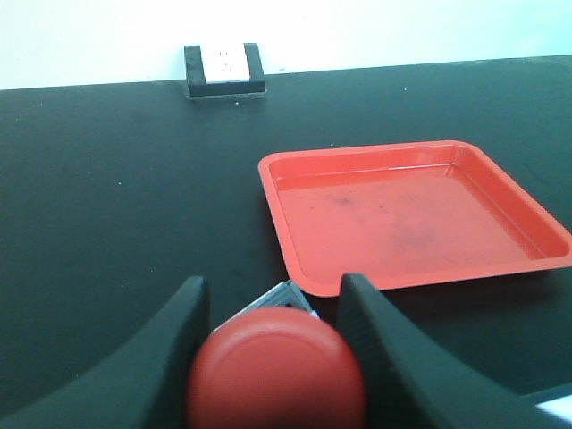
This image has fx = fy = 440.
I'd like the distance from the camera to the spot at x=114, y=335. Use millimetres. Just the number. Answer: 416
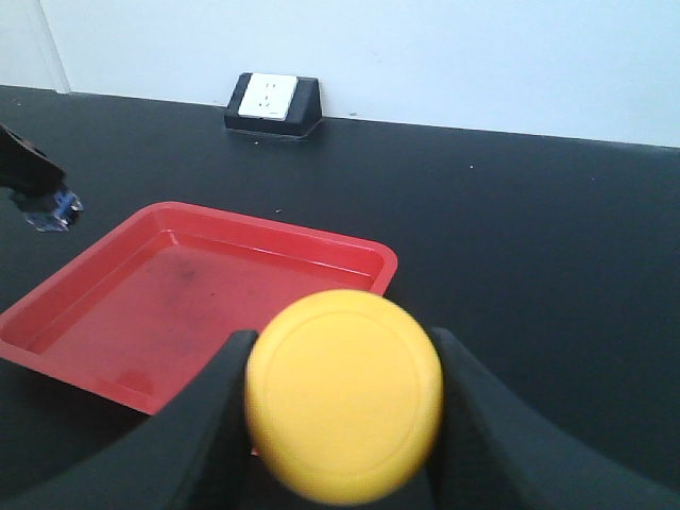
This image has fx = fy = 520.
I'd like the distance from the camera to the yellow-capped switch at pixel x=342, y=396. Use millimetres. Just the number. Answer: 92
